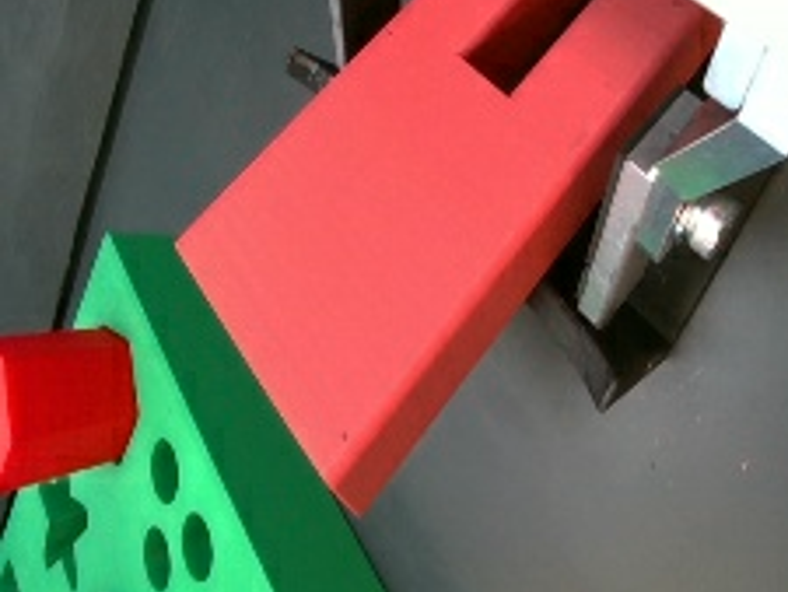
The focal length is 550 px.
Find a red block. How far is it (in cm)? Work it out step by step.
Location: (379, 246)
Opposite edges: (317, 100), (543, 270)
Span in the image = sqrt((543 - 317)^2 + (270 - 100)^2) = 283 px
Physical span ≈ 6.6 cm
Distance from the camera = focal length * physical span / span in the image = 550 * 6.6 / 283 = 12.8 cm
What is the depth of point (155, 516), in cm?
25.0
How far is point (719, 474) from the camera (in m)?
0.17
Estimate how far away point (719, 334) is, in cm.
17.3
